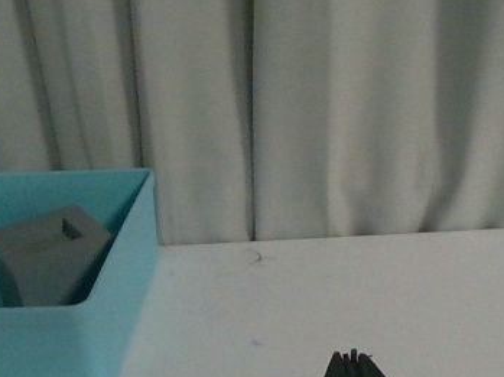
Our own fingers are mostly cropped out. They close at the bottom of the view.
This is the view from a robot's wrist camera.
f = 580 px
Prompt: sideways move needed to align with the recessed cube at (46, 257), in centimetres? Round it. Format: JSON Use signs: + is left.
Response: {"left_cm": 21}

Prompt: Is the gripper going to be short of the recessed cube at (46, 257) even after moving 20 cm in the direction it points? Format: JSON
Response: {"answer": true}

